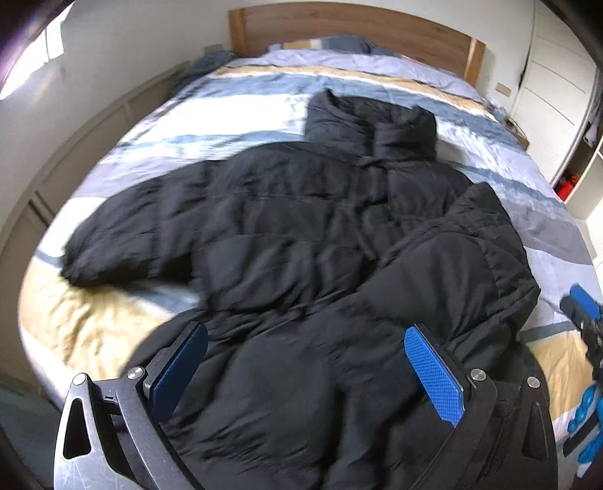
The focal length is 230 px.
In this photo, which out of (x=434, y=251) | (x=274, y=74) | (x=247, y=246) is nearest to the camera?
(x=434, y=251)

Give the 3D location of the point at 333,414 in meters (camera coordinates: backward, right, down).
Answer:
(-0.152, 0.022, 0.127)

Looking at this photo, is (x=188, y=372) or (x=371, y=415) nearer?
(x=188, y=372)

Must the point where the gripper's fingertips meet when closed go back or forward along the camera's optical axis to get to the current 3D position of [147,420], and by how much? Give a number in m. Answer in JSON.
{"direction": "back", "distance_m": 0.090}

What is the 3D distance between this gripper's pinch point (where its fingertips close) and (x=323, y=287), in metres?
0.100

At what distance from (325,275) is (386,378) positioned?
0.117 meters

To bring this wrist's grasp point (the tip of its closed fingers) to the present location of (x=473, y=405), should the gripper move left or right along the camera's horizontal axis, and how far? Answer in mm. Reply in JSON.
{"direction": "right", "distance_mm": 52}

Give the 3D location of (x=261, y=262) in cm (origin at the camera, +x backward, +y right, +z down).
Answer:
(-24.2, -4.6, 0.8)

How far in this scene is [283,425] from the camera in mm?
144

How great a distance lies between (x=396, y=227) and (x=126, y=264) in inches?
15.23

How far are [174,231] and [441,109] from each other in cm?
102.8

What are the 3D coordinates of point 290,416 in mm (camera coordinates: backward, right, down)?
(-148, -12, 126)

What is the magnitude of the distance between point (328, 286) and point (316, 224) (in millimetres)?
97

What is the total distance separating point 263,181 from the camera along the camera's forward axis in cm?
33.0

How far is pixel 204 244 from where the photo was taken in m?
0.270

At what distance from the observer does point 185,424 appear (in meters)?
0.153

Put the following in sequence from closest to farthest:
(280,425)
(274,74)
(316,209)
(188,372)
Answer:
(188,372) → (280,425) → (316,209) → (274,74)

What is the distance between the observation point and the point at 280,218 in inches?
11.50

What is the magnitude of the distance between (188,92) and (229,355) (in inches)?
44.19

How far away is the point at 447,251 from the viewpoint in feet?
0.649

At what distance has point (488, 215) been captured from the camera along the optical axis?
23.9 centimetres

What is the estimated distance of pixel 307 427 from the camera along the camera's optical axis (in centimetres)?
14.3

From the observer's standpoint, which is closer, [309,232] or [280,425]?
[280,425]

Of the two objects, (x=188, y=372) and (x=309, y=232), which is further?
(x=309, y=232)

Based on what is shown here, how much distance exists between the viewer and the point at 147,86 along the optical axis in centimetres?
101.8

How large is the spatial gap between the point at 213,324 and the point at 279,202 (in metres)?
0.180

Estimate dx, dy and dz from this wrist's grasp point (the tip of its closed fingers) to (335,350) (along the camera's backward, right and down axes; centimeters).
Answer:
(-5.0, 2.5, 4.4)
